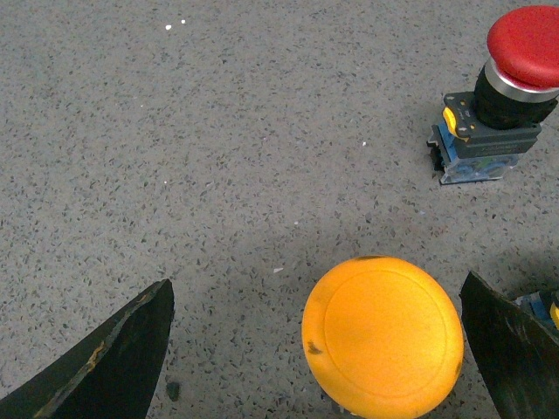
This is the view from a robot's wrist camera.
### Quick one: fingertip distance to the yellow button at (383, 340)? Roughly is fine. Answer in a sentence.
The yellow button at (383, 340) lies roughly 3 cm from the fingertips.

